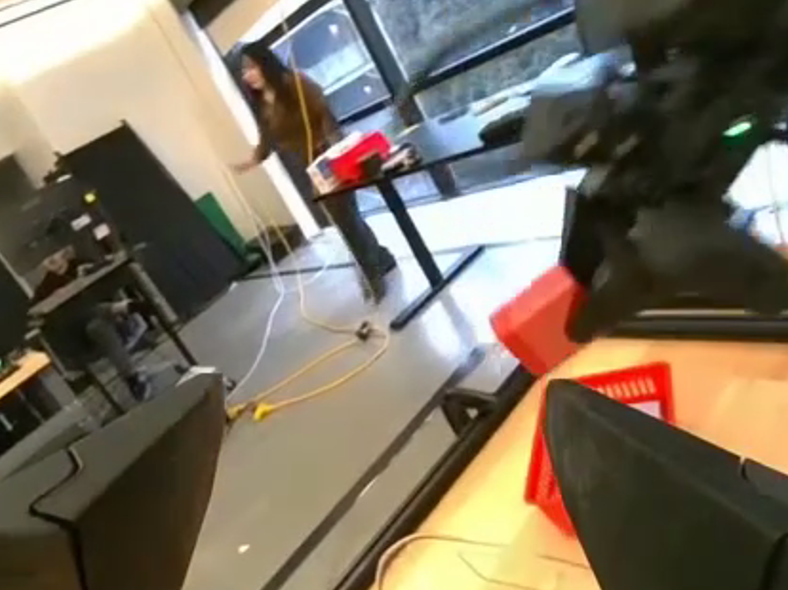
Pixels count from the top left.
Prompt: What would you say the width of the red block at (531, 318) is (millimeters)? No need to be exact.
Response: The true width of the red block at (531, 318) is 51 mm.

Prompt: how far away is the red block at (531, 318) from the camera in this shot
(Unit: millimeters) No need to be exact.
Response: The scene depth at the red block at (531, 318) is 356 mm.

